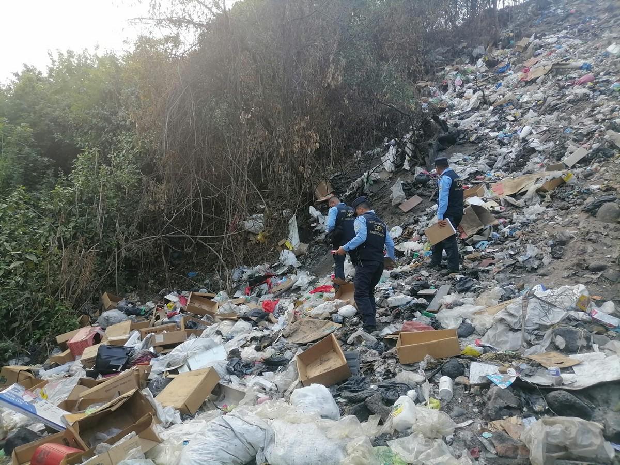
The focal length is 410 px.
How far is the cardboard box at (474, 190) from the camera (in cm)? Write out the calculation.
Opposite edges: (463, 192), (485, 190)
Physical size ≈ 34.7 cm
Size in pixels = sqrt((485 - 463)^2 + (192 - 190)^2) = 22 px
Depth = focal length * physical size / size in pixels = 410 * 34.7 / 22 = 646.7 cm
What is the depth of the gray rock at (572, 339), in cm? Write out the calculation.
Opposite edges: (553, 340), (591, 340)
Physical size ≈ 29.8 cm
Size in pixels = 591 - 553 = 38 px
Depth = focal length * physical size / size in pixels = 410 * 29.8 / 38 = 321.5 cm
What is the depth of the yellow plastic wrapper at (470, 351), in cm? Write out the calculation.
Opposite edges: (462, 349), (482, 352)
Physical size ≈ 17.0 cm
Size in pixels = sqrt((482 - 462)^2 + (352 - 349)^2) = 20 px
Depth = focal length * physical size / size in pixels = 410 * 17.0 / 20 = 348.5 cm
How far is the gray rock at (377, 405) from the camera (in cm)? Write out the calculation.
Opposite edges: (370, 396), (386, 420)
Physical size ≈ 20.4 cm
Size in pixels = sqrt((386 - 370)^2 + (420 - 396)^2) = 29 px
Depth = focal length * physical size / size in pixels = 410 * 20.4 / 29 = 288.4 cm
